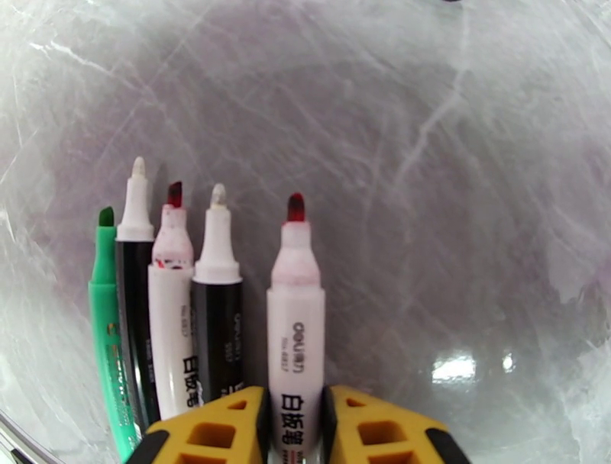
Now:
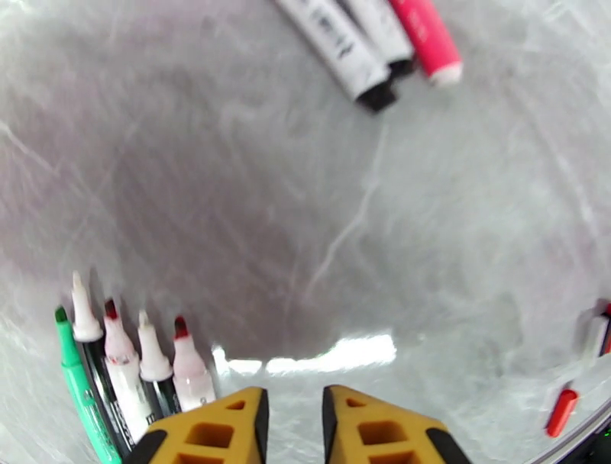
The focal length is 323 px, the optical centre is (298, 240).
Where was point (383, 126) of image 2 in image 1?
[464, 12]
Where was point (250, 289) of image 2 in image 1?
[321, 177]
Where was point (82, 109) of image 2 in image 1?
[146, 16]
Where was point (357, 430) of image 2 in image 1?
on the gripper
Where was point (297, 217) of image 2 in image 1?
[380, 92]
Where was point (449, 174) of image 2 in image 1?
[543, 69]
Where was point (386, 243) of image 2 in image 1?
[488, 131]
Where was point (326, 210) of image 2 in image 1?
[414, 85]
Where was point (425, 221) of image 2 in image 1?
[528, 114]
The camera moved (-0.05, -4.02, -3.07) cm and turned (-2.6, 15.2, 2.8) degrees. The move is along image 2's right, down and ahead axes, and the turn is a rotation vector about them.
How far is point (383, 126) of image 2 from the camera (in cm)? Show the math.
Match in image 1: (464, 12)
Lens distortion: too large to triangulate
Estimated depth ≈ 11.5 cm
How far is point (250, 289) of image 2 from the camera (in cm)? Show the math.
Match in image 1: (321, 177)
Lens distortion: small
Without the rotation = (321, 177) rotated by (2.6, -15.2, -2.8) degrees = (231, 161)
Parallax in y = 161 - 289 = -128 px
Pixels from centre = 161 - 240 = -79 px
Depth = (focal length * move down - pixels from centre * move ahead) / parallax = (323 * (-4.02) - (-79) * (-3.07)) / (-128) = (-1298.46 - 242.53) / (-128) = -1540.99 / (-128) = 12.0 cm
